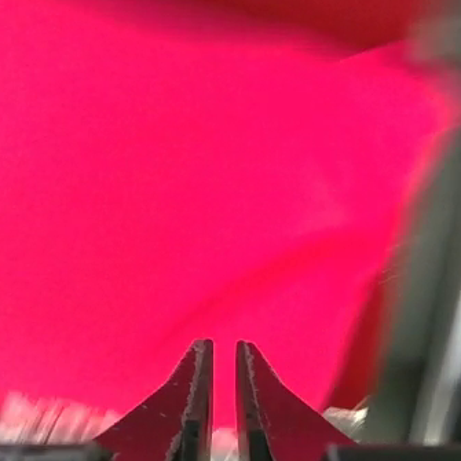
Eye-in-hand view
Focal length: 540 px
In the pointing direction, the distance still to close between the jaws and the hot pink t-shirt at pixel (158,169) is 140 mm.
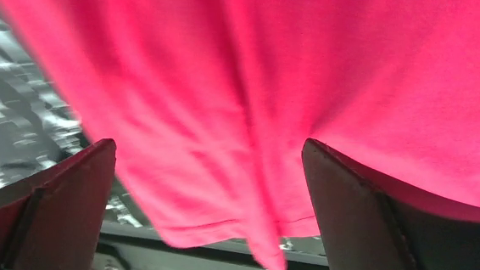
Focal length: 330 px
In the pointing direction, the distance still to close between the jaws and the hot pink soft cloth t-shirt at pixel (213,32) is 33 mm.
